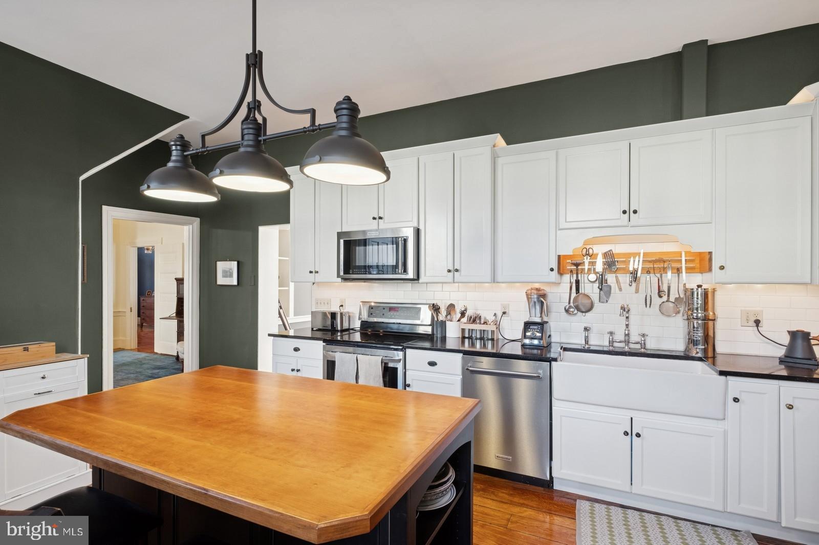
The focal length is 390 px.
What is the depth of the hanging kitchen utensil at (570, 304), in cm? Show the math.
Edge pixels: (574, 268), (570, 315)
Real size ~ 35.9 cm
Apparent size = sqrt((574 - 570)**2 + (315 - 268)**2) = 47 px
Distance from the camera = focal length * real size / apparent size = 390 * 35.9 / 47 = 297.9 cm
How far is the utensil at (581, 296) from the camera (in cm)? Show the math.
Edge pixels: (576, 267), (593, 308)
Real size ~ 33.9 cm
Apparent size = sqrt((593 - 576)**2 + (308 - 267)**2) = 44 px
Distance from the camera = focal length * real size / apparent size = 390 * 33.9 / 44 = 300.5 cm
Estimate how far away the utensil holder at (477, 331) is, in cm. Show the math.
Edge pixels: (460, 331), (498, 333)
Real size ~ 32.0 cm
Apparent size = sqrt((498 - 460)**2 + (333 - 331)**2) = 38 px
Distance from the camera = focal length * real size / apparent size = 390 * 32.0 / 38 = 328.4 cm
